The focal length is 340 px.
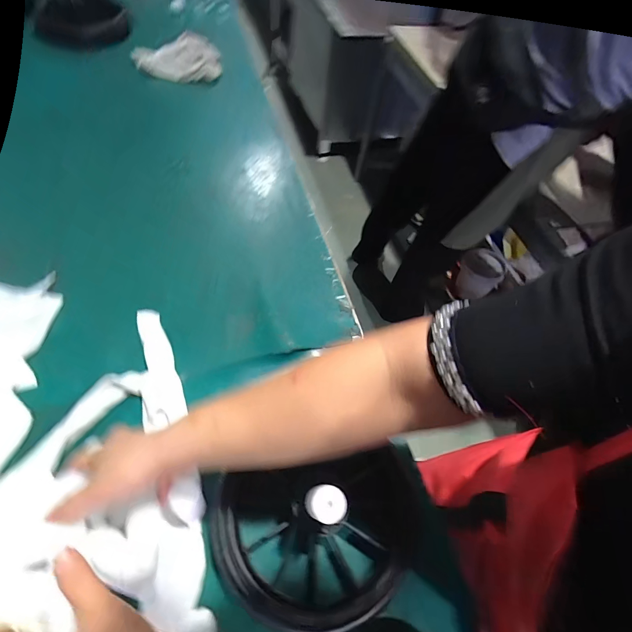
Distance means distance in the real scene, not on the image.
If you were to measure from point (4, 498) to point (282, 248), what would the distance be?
0.486 meters

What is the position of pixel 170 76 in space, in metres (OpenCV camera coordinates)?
(-0.336, -0.552, 0.775)

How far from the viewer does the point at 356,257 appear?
1417mm

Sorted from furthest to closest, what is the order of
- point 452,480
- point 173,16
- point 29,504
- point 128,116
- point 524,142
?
1. point 173,16
2. point 128,116
3. point 524,142
4. point 452,480
5. point 29,504

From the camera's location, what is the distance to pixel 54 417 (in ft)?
1.410

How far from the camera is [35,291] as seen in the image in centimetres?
50.0

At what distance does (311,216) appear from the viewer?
0.636 m

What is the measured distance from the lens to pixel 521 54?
0.534m

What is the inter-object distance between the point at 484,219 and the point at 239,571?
81.5 cm

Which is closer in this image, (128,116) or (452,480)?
(452,480)

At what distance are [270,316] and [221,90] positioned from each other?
57.1cm

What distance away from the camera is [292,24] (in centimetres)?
140.3

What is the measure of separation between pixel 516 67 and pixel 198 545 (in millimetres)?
836

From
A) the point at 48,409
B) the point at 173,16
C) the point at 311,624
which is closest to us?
the point at 311,624

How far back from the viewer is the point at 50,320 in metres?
0.481

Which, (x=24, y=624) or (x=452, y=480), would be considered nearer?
(x=24, y=624)

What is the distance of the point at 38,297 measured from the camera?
0.489 m

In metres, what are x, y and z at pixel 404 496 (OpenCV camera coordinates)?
(0.107, 0.220, 0.408)

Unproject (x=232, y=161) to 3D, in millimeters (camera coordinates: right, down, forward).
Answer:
(-167, -307, 668)

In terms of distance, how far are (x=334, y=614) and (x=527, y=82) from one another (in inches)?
33.91

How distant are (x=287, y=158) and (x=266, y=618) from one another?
74.7cm

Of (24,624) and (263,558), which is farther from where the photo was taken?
(263,558)

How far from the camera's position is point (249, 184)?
0.664 metres
